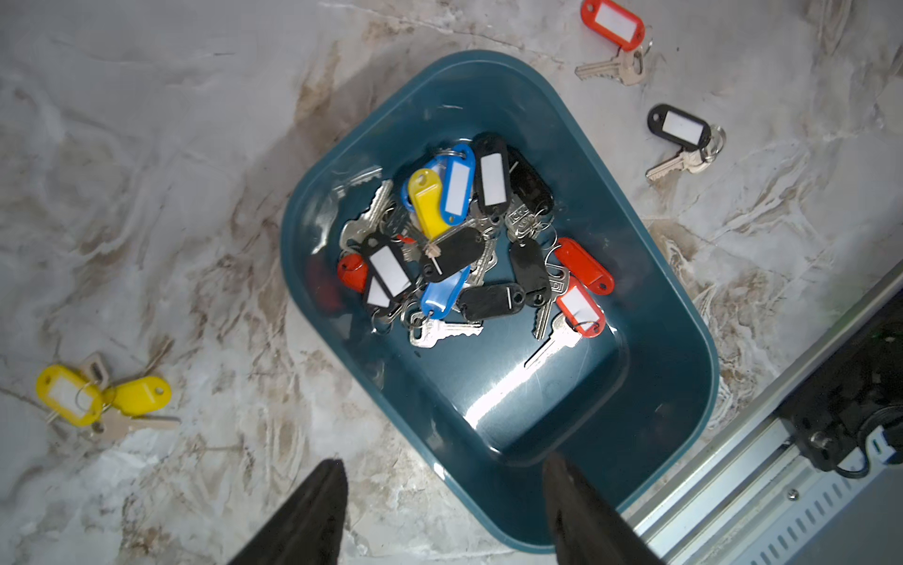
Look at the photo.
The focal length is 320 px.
Q1. Which side edge of the image does the silver key at pixel (566,338) manage to be nearer to than the yellow-tagged key at pixel (424,185), left or right?
A1. right

Q2. If the aim is to nudge the yellow-tagged key at pixel (424,185) so it ends up further from the silver key at pixel (566,338), should the gripper contact the yellow-tagged key at pixel (424,185) on its right or left side from the camera's perspective?
A2. right

